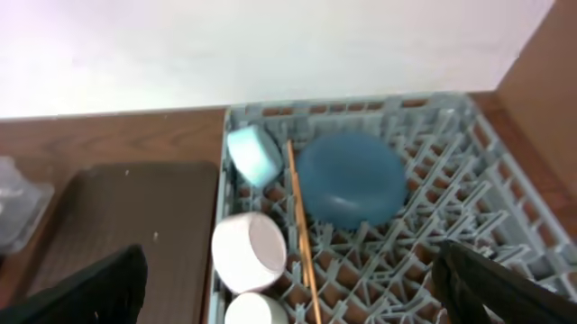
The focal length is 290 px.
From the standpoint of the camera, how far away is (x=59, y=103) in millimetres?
690

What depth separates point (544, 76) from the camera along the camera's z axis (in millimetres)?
595

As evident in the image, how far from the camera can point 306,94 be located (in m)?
0.707

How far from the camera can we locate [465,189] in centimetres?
54.2

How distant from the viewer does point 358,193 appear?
44.8cm

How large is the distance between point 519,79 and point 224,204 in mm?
703

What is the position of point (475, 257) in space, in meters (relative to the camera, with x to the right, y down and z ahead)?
(0.052, 0.027, 0.079)

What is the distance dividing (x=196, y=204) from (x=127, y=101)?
335mm

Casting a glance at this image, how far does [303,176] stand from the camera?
483 millimetres

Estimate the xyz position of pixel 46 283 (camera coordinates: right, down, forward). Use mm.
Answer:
(-391, 202, 474)

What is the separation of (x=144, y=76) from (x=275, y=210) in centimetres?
41.7

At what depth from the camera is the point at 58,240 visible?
0.519 m

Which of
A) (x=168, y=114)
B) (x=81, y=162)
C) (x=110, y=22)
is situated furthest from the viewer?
(x=168, y=114)

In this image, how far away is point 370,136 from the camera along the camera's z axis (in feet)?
1.716

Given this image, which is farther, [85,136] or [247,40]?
[85,136]

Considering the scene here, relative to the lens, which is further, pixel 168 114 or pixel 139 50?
pixel 168 114

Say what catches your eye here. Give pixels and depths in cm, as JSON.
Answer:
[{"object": "white bowl", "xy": [250, 250], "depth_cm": 38.3}]

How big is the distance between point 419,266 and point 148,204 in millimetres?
496
